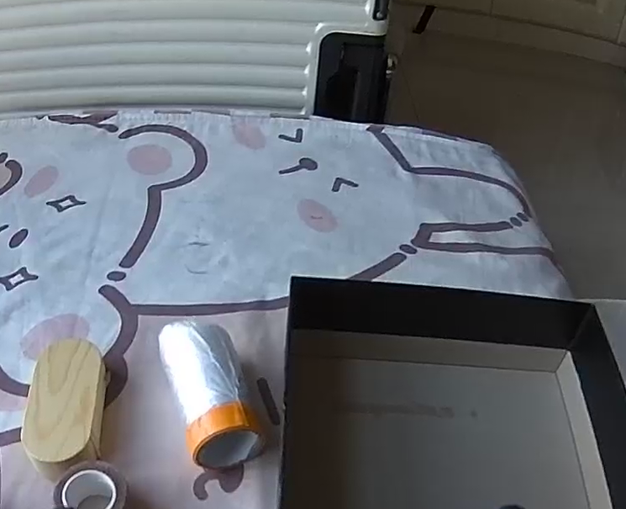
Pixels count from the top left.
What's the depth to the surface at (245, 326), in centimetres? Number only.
43.2
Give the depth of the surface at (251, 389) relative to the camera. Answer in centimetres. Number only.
39.1
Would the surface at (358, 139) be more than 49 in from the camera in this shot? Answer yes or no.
No
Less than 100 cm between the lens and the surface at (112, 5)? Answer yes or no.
Yes
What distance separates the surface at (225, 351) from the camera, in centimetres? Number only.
36.3
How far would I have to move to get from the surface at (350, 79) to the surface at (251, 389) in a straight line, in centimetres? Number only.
38.2
